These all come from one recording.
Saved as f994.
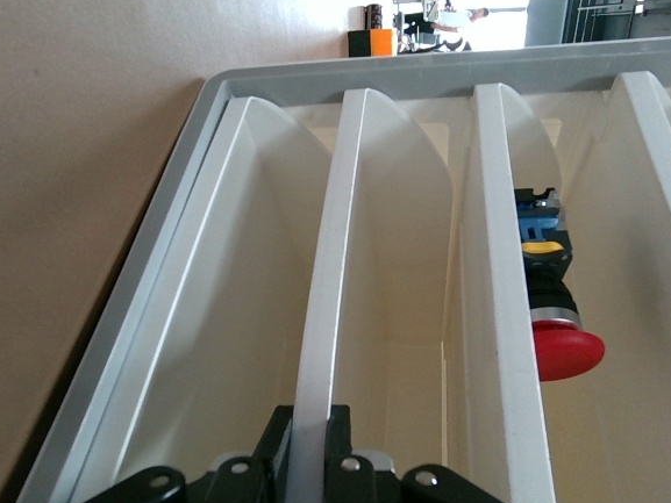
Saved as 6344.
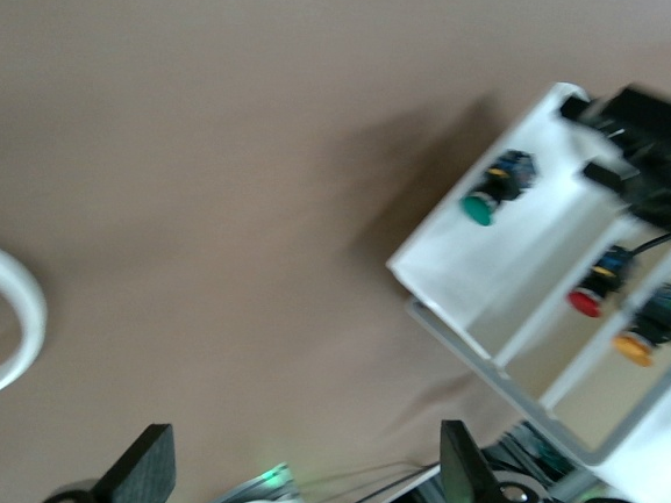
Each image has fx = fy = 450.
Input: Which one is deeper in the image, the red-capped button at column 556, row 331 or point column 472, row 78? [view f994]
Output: Point column 472, row 78 sits farther back.
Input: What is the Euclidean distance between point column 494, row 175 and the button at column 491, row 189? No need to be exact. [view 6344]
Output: Roughly 14 mm.
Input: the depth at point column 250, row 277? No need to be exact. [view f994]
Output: Looks like 250 mm.
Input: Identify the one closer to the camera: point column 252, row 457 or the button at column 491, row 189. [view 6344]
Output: The button at column 491, row 189 is nearer.
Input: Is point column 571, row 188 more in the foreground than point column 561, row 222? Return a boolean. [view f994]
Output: False
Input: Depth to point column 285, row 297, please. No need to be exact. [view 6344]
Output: Roughly 517 mm from the viewpoint.
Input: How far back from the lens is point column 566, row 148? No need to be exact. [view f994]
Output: About 254 mm.
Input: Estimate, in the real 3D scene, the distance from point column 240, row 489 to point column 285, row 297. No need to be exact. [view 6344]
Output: Around 313 mm, point to point.
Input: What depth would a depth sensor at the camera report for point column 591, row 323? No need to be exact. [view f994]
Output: Its depth is about 228 mm.
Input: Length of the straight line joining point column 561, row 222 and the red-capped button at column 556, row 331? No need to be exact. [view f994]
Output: It's about 51 mm.
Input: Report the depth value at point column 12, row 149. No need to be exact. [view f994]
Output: Roughly 139 mm.
